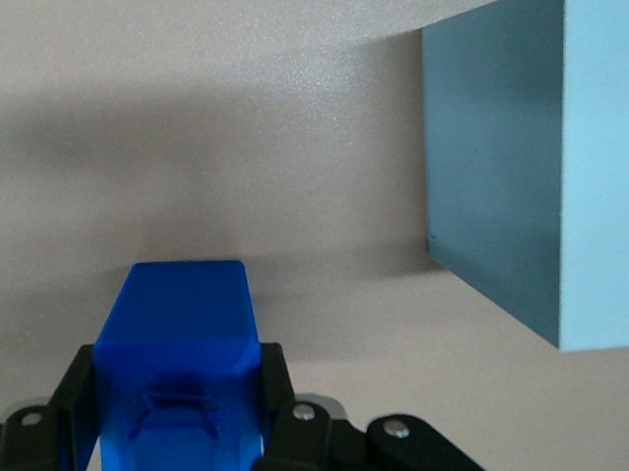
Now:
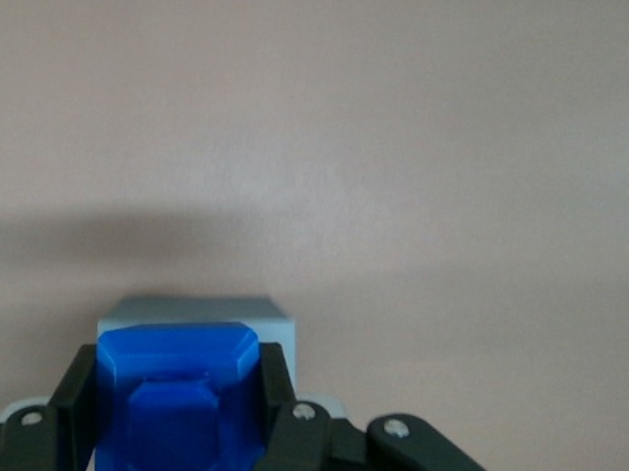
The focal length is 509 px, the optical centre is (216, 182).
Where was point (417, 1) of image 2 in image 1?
out of view
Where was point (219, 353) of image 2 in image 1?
moved
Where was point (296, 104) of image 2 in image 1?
out of view
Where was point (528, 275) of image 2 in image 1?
out of view
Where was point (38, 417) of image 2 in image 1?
on the gripper
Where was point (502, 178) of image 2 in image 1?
out of view
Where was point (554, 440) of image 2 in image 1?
out of view
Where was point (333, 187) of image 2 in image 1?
out of view
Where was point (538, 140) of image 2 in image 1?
out of view
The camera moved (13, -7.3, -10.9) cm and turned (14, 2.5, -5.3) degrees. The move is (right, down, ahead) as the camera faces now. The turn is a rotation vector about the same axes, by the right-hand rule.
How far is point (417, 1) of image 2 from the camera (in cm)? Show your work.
Match in image 1: out of view, so can't triangulate
Depth by eye ≈ 33.3 cm
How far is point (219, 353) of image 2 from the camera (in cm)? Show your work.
Match in image 1: it moved, so can't triangulate
Depth by eye ≈ 13.6 cm
